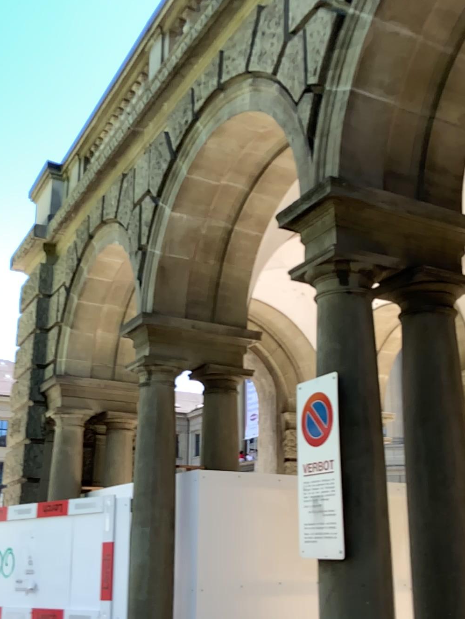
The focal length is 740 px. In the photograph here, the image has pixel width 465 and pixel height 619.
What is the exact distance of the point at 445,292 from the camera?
4.67 m

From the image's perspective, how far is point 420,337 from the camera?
4.67 metres

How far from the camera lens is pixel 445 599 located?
162 inches

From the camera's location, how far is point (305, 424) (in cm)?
418

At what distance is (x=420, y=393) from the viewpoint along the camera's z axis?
15.1 ft

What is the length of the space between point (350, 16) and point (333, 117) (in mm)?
613

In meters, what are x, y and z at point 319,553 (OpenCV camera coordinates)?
(0.47, 1.32, 3.93)

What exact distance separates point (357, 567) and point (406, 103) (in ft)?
9.42

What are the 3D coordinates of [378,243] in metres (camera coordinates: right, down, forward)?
(0.91, -0.41, 4.63)

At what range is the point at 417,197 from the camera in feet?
15.9

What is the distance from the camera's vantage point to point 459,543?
4.19 meters

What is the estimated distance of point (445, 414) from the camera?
4468 millimetres

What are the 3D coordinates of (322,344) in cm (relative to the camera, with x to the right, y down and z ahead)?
(53, 21, 437)

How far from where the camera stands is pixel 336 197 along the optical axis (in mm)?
4482

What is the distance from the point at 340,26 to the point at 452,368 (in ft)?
7.34
